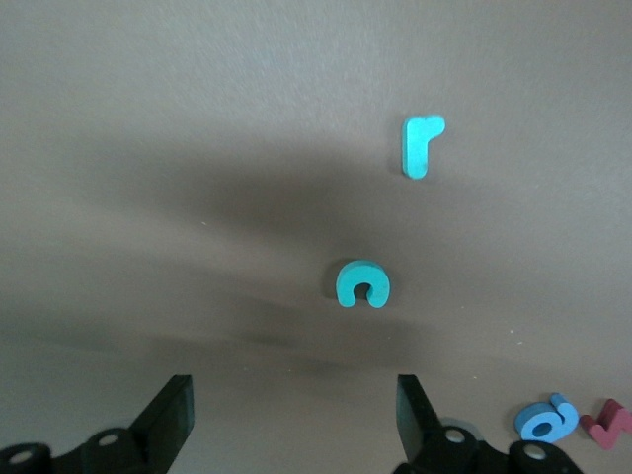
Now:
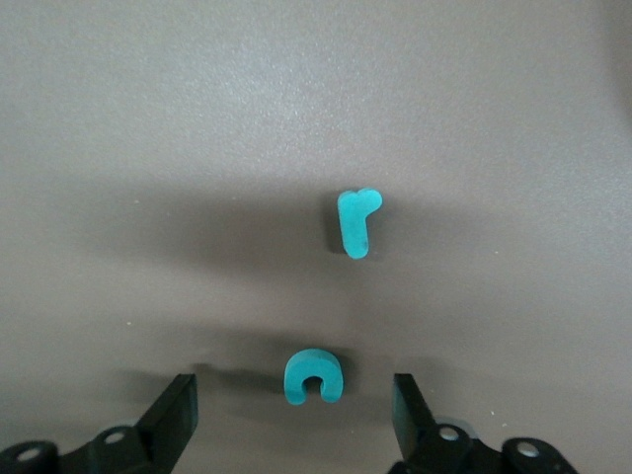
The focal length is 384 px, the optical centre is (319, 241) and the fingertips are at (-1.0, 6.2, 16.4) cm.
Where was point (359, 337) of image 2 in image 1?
[407, 253]
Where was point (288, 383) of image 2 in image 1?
[341, 287]
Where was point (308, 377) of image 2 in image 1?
[359, 283]
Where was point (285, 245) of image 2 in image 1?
[353, 162]
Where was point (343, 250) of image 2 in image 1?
[404, 170]
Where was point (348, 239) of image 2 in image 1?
[410, 160]
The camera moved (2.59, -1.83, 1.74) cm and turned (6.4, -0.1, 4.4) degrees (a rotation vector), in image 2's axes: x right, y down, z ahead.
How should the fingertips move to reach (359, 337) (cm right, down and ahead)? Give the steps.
In image 1: (407, 253)
Lens distortion: small
With the camera's turn undone = (407, 253) rotated by (-6.4, 0.1, -4.4) degrees = (411, 289)
Shift in x = 411 − 359 = 52 px
Pixels from centre = 411 − 319 = 92 px
Depth = (focal length × move right − pixels from centre × move ahead) ÷ shift = (384 × 2.59 − 92 × 1.74) ÷ 52 = (994.56 − 160.08) ÷ 52 = 834.48 ÷ 52 = 16.0 cm
Right of the camera = (x − centre x) × depth ÷ focal length = (359 − 319) × 16.0 ÷ 384 = 1.7 cm
Down from the camera = (y − centre y) × depth ÷ focal length = (337 − 241) × 16.0 ÷ 384 = 4.0 cm
Offset = (right, down, depth) − fingertips = (1.7, 4.0, 16.0) − (-1.0, 6.2, 16.4) = (2.7, -2.2, -0.4) cm
Between the fingers? no
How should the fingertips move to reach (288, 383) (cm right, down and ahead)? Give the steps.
In image 1: (341, 287)
Lens distortion: small
With the camera's turn undone = (341, 287) rotated by (-6.4, 0.1, -4.4) degrees = (347, 329)
Shift in x = 347 − 288 = 59 px
Pixels from centre = 347 − 319 = 28 px
Depth = (focal length × move right − pixels from centre × move ahead) ÷ shift = (384 × 2.59 − 28 × 1.74) ÷ 59 = (994.56 − 48.72) ÷ 59 = 945.84 ÷ 59 = 16.0 cm
Right of the camera = (x − centre x) × depth ÷ focal length = (288 − 319) × 16.0 ÷ 384 = -1.3 cm
Down from the camera = (y − centre y) × depth ÷ focal length = (383 − 241) × 16.0 ÷ 384 = 5.9 cm
Offset = (right, down, depth) − fingertips = (-1.3, 5.9, 16.0) − (-1.0, 6.2, 16.4) = (-0.3, -0.3, -0.4) cm
Between the fingers? yes
